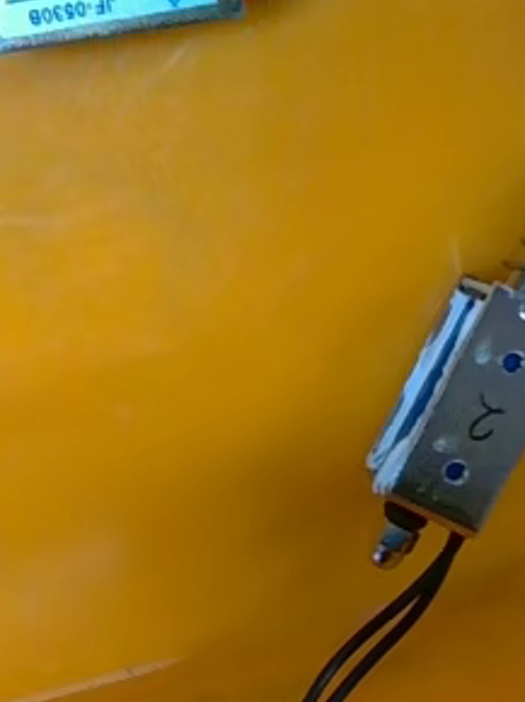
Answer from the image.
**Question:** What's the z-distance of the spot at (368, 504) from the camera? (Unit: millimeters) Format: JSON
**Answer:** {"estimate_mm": 142}

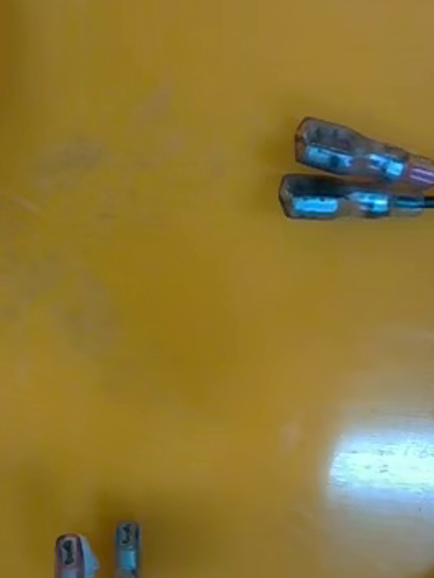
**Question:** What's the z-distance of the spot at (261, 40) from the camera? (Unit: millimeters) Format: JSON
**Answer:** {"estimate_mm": 95}

